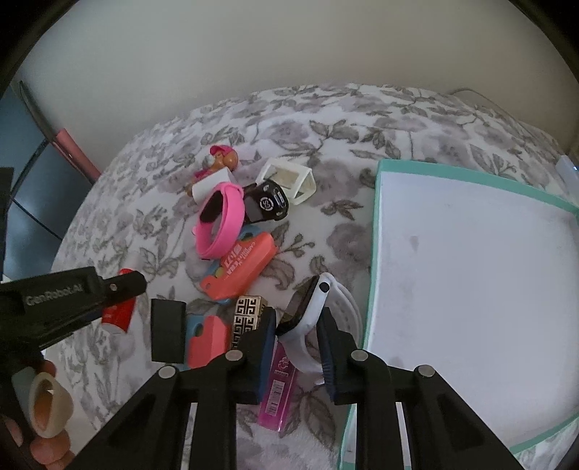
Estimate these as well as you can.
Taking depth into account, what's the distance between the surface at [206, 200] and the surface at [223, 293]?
7.8 cm
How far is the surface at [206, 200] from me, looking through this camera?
17.3 cm
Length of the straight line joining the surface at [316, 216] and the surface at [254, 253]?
6.6 cm
